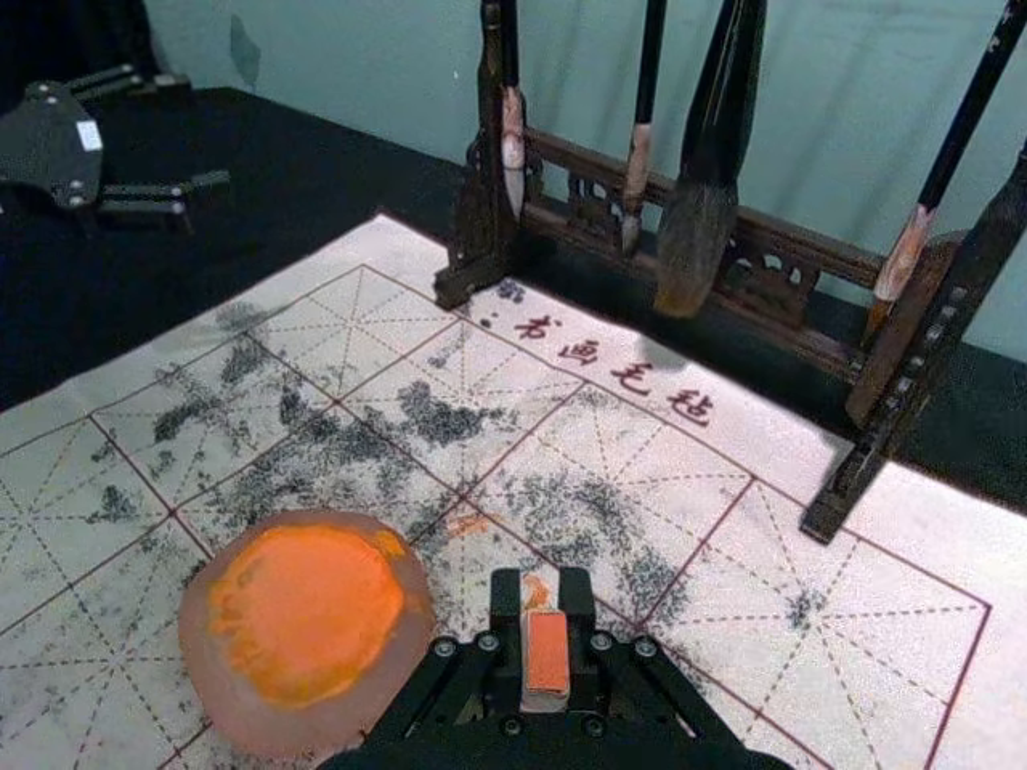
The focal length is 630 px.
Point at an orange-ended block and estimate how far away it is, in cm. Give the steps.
Position in the image: (548, 626)
Opposite edges: (548, 613), (548, 692)
Size in the image = 692 − 613 = 79 px
Real size ≈ 1.5 cm
Distance = focal length × real size ÷ size in the image = 630 × 1.5 ÷ 79 = 12.0 cm
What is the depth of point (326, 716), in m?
0.219
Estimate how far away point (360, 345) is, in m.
0.385
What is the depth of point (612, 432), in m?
0.322
